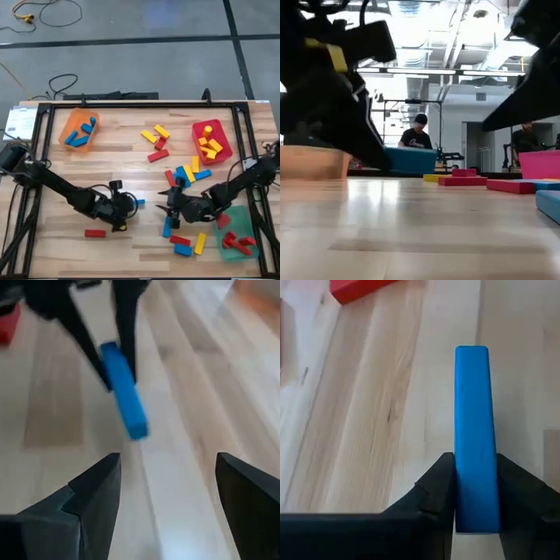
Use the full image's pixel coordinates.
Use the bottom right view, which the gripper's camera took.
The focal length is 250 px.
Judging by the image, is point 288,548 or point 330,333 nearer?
point 288,548

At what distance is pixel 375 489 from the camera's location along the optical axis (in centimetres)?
15.7

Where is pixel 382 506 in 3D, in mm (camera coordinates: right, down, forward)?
(-22, 51, 152)

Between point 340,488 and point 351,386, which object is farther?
point 351,386

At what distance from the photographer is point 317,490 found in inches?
6.76

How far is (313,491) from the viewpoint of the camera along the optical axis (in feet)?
0.57

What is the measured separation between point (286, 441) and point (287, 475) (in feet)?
0.09

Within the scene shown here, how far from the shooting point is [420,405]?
16.6cm

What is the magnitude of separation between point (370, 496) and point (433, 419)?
60 millimetres

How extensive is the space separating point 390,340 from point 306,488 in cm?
12.0

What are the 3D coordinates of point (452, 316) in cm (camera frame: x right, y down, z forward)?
(2.4, -7.5, 18.1)

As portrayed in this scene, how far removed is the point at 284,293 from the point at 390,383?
6.74 inches

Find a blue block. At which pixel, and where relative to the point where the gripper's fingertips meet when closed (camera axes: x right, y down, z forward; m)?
(474,420), offset (-0.003, -0.020, -0.016)

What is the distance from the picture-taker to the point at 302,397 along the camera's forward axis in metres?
0.21

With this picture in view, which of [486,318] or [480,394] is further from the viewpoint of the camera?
[486,318]

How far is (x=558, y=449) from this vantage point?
12.5 centimetres

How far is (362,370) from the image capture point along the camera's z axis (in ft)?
0.64

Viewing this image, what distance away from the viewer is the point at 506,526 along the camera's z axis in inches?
2.96
